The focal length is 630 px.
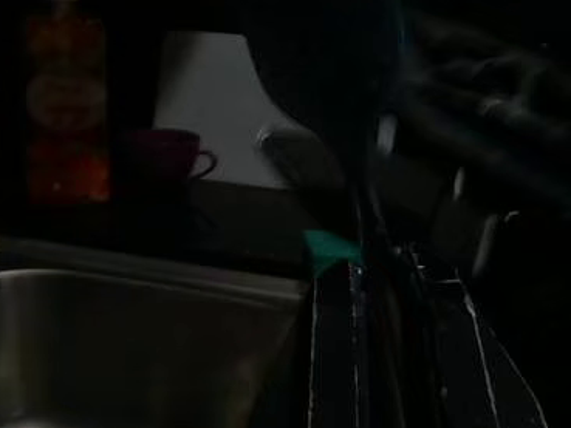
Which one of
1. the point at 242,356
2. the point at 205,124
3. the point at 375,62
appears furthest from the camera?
the point at 205,124

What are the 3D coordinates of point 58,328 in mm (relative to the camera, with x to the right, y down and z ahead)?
(-215, 108, 612)

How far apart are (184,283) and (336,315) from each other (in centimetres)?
52.7

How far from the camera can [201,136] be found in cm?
80.9

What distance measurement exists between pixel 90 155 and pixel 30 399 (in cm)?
24.8

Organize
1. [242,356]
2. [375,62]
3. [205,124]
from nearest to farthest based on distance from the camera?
[375,62] → [242,356] → [205,124]

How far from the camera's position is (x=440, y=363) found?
0.240 feet

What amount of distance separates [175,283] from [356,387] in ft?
1.769

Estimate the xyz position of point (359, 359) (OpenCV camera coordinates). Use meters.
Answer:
(0.009, 0.018, 0.077)

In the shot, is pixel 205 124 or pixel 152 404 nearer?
pixel 152 404

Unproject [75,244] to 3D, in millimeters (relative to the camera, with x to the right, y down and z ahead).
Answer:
(-206, 30, 633)

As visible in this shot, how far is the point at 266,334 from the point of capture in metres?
0.581

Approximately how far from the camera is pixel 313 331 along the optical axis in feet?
0.270

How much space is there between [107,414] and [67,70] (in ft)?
1.123

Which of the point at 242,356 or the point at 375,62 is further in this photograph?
the point at 242,356

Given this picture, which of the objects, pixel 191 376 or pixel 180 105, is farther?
pixel 180 105

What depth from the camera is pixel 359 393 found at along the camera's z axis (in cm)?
7.2

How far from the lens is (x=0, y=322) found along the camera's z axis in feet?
1.955

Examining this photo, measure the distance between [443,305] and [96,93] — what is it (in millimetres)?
631

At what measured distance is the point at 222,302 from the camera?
585mm

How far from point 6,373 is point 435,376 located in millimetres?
611

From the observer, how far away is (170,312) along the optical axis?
59.5 cm

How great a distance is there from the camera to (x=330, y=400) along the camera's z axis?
2.83 inches
